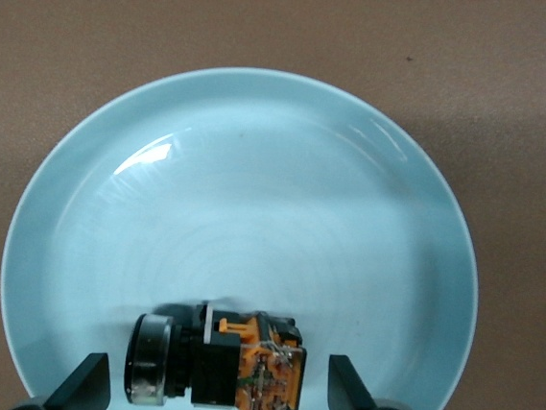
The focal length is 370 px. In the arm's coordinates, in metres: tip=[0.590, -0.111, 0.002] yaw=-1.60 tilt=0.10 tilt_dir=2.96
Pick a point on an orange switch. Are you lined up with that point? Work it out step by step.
Orange switch: pixel (220, 370)
Going straight down, the gripper lands at: (218, 375)
Gap right in the picture ≈ 0.004 m
Gap up in the picture ≈ 0.016 m
Picture right, in the arm's axes = (cos(yaw), sin(yaw)) = (cos(-1.60), sin(-1.60)) = (-0.029, -1.000)
Picture up, in the arm's axes = (-sin(yaw), cos(yaw)) = (1.000, -0.029)
Move = gap right × picture right + gap up × picture up = 0.004 × (-0.029, -1.000) + 0.016 × (1.000, -0.029) = (0.016, -0.004) m
New position = tip + move = (0.590, -0.111) + (0.016, -0.004) = (0.606, -0.115) m
Distance to move = √(0.016² + (-0.004)²) = 0.016 m
Lined up (within 0.02 m)? 0.016 < 0.02, so yes
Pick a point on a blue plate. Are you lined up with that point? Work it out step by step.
Blue plate: pixel (249, 173)
Going straight down, the gripper lands at: (218, 375)
Gap right in the picture ≈ 0.015 m
Gap up in the picture ≈ 0.087 m
Picture right, in the arm's axes = (cos(yaw), sin(yaw)) = (cos(-1.60), sin(-1.60)) = (-0.029, -1.000)
Picture up, in the arm's axes = (-sin(yaw), cos(yaw)) = (1.000, -0.029)
Move = gap right × picture right + gap up × picture up = 0.015 × (-0.029, -1.000) + 0.087 × (1.000, -0.029) = (0.087, -0.018) m
New position = tip + move = (0.590, -0.111) + (0.087, -0.018) = (0.677, -0.129) m
Distance to move = √(0.087² + (-0.018)²) = 0.089 m
Lined up (within 0.02 m)? 0.089 ≥ 0.02, so no
